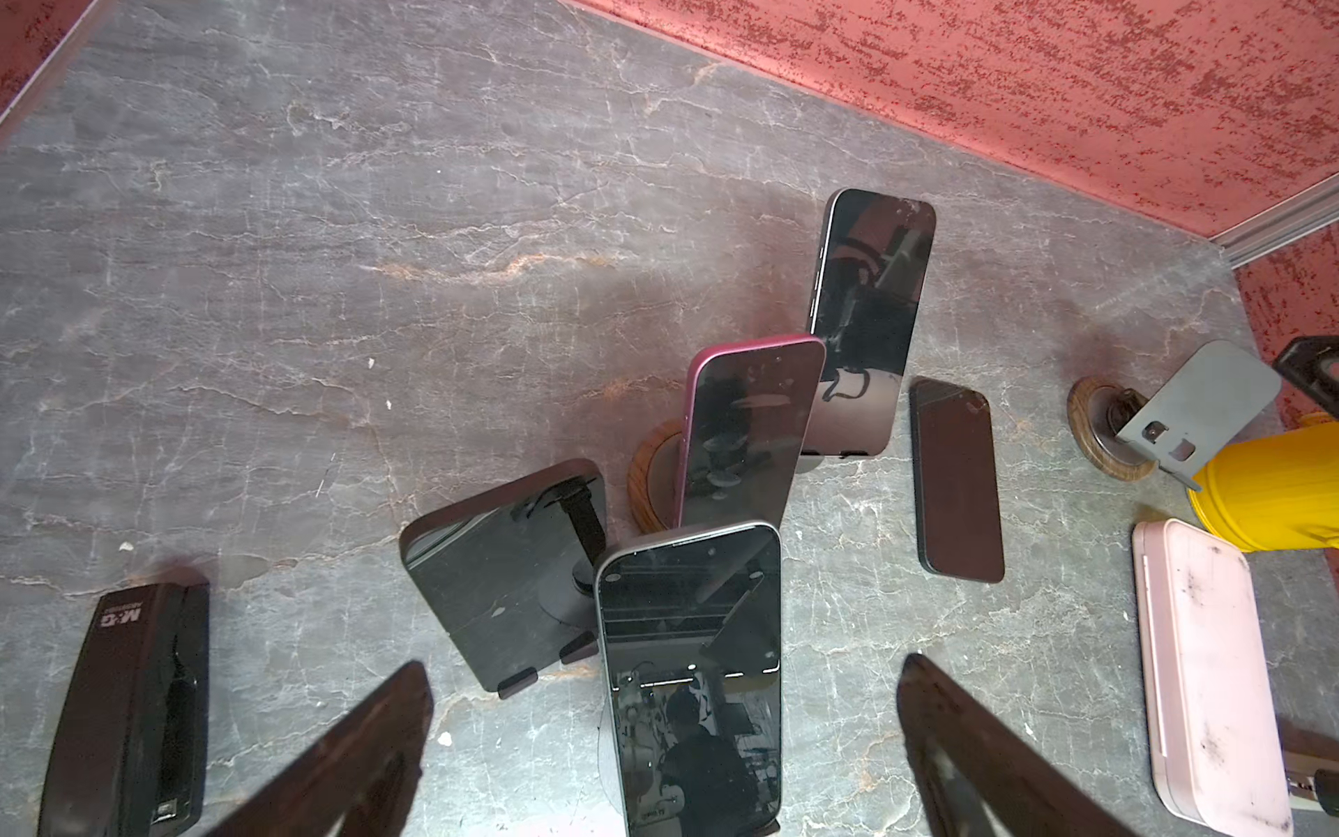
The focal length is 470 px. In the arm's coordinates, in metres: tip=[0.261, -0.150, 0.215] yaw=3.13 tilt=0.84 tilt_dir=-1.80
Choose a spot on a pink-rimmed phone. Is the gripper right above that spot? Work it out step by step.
Pink-rimmed phone: at (755, 379)
Going straight down, the gripper lands at: (604, 650)
Gap right in the image: about 0.066 m
Gap up in the image: about 0.105 m
Image right, in the arm's axes = (cos(yaw), sin(yaw)) = (cos(3.13), sin(3.13)) = (-1.000, 0.012)
Image up, in the arm's axes = (-sin(yaw), cos(yaw)) = (-0.012, -1.000)
Move = gap right * image right + gap up * image up = 0.066 * (-1.000, 0.012) + 0.105 * (-0.012, -1.000) = (-0.067, -0.104) m
New position = tip + move = (0.261, -0.150) + (-0.067, -0.104) = (0.194, -0.254) m
Distance to move = sqrt((-0.067)^2 + (-0.104)^2) = 0.124 m
Lined up (within 0.02 m)? 0.124 >= 0.02, so no
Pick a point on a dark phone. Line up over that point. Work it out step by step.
Dark phone: at (876, 242)
Going straight down, the gripper lands at: (604, 650)
Gap right in the image: about 0.149 m
Gap up in the image: about 0.195 m
Image right, in the arm's axes = (cos(yaw), sin(yaw)) = (cos(3.13), sin(3.13)) = (-1.000, 0.012)
Image up, in the arm's axes = (-sin(yaw), cos(yaw)) = (-0.012, -1.000)
Move = gap right * image right + gap up * image up = 0.149 * (-1.000, 0.012) + 0.195 * (-0.012, -1.000) = (-0.151, -0.193) m
New position = tip + move = (0.261, -0.150) + (-0.151, -0.193) = (0.110, -0.343) m
Distance to move = sqrt((-0.151)^2 + (-0.193)^2) = 0.245 m
Already lined up (within 0.02 m)? 0.245 >= 0.02, so no
